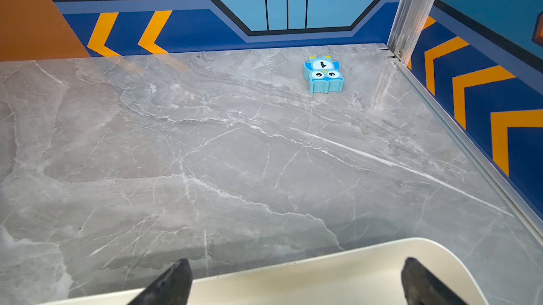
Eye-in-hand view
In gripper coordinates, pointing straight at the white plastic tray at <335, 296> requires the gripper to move down.
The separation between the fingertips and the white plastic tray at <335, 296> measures 8 cm.
